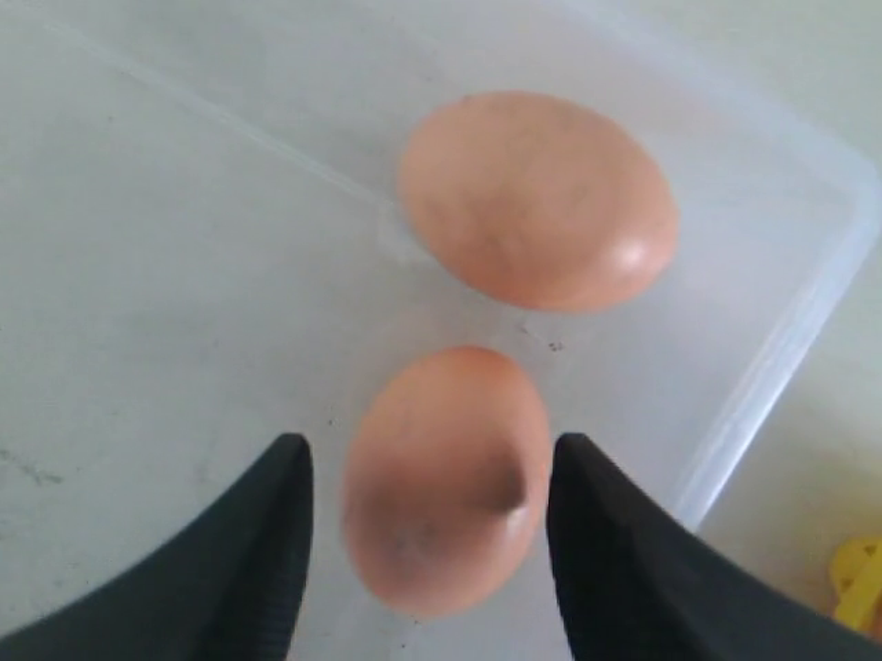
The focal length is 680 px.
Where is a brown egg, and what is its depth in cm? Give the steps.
Position in the image: (531, 196)
Endpoints: (406, 151), (673, 254)
Size in pixels = √((673 - 406)² + (254 - 151)²) = 286 px
Real size ≈ 5.3 cm
Depth = focal length × real size / size in pixels = 680 × 5.3 / 286 = 12.6 cm
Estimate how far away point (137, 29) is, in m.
0.143
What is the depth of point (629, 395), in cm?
17.0
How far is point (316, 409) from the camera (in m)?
0.160
